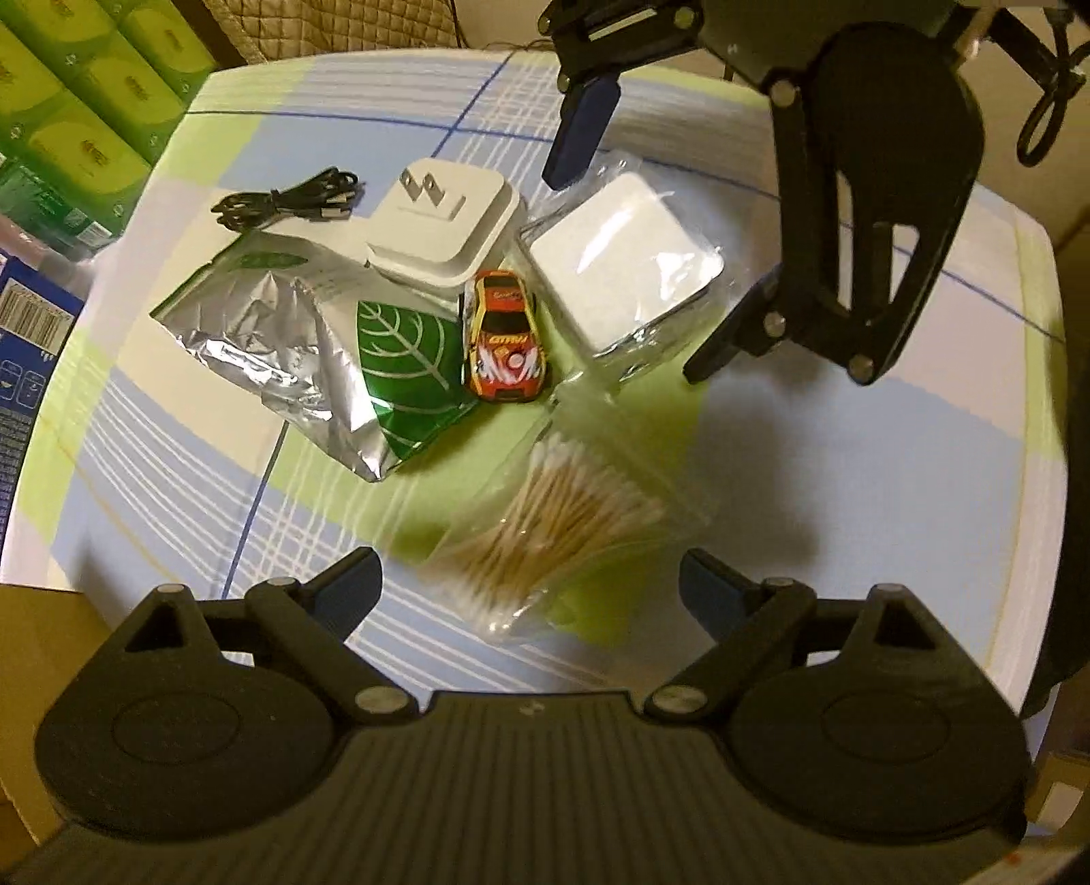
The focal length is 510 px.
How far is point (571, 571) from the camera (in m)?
0.169
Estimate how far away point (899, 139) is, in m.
0.076
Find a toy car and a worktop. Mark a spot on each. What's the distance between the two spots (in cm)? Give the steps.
Toy car: at (505, 334), depth ≈ 18.1 cm
Worktop: at (852, 477), depth ≈ 17.6 cm
Offset across the image ≈ 15.0 cm
Depth offset = 18.1 − 17.6 = 0.5 cm
Distance = √(offset across the image² + depth offset²) = √(15.0² + 0.5²) = 15.0 cm
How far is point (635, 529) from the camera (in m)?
0.171
